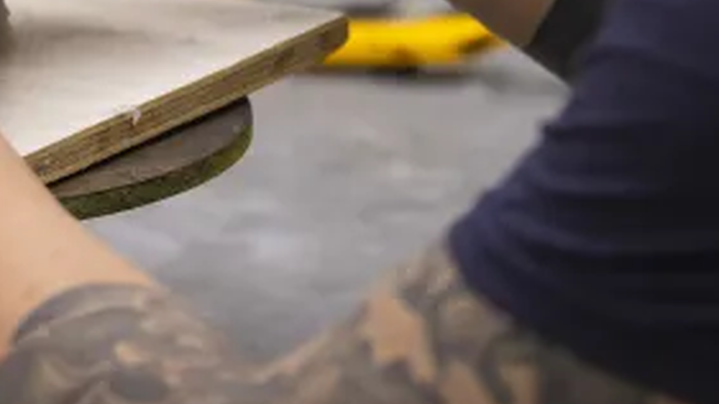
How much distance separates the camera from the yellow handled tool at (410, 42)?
1.90 meters
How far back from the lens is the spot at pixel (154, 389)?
1.21 meters
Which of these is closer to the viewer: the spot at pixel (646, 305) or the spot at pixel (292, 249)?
the spot at pixel (646, 305)
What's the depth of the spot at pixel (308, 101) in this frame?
1.89 meters
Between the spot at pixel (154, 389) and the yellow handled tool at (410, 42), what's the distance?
0.70 meters
